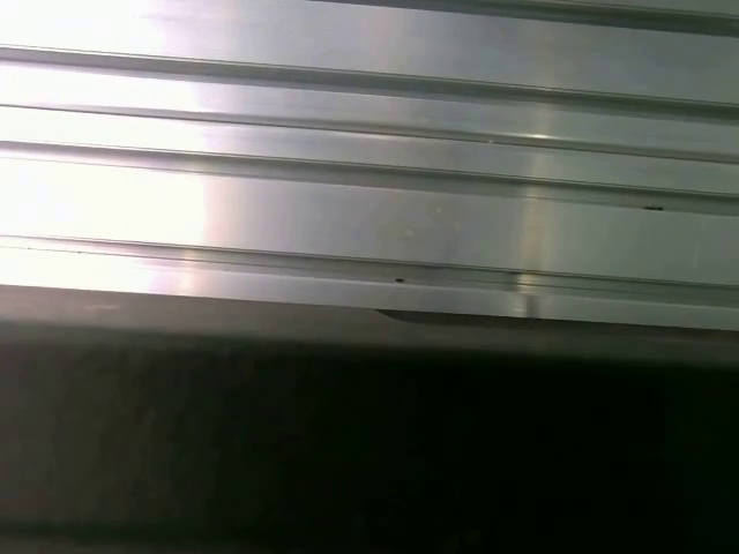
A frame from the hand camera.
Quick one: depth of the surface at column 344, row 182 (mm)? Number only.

201

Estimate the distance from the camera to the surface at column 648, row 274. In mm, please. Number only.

208

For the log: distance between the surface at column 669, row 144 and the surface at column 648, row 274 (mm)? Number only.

57

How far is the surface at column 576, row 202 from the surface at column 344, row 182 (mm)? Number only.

104

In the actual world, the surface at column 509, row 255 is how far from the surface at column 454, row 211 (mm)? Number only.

32

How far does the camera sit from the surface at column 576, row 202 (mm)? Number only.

203

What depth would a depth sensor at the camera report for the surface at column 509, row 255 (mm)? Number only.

205

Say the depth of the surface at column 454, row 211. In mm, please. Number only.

203

